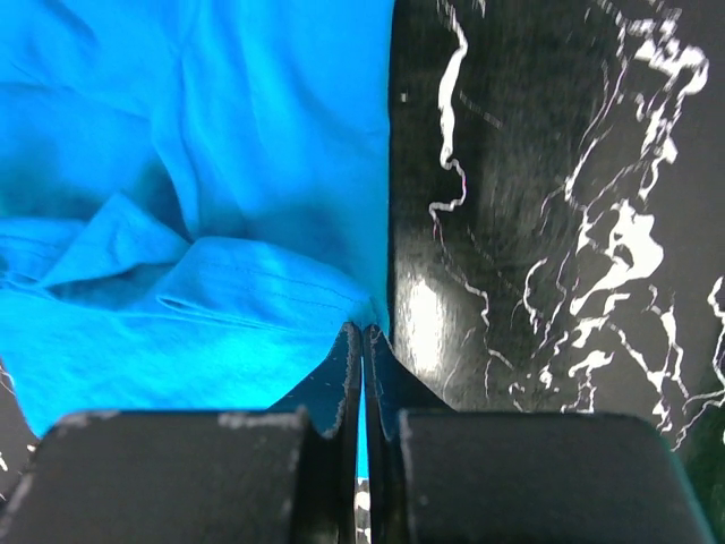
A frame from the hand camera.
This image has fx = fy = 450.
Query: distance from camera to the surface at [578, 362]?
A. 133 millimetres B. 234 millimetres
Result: B
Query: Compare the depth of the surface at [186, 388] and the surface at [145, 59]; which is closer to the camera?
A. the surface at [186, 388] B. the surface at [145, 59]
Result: B
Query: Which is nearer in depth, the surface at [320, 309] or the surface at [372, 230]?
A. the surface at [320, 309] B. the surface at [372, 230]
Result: A
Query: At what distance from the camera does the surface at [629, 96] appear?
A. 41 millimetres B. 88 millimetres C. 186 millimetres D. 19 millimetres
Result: C
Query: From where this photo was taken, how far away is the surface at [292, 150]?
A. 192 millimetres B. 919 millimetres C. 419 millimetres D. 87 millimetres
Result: A
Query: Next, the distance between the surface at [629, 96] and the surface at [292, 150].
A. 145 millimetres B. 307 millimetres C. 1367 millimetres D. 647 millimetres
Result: A
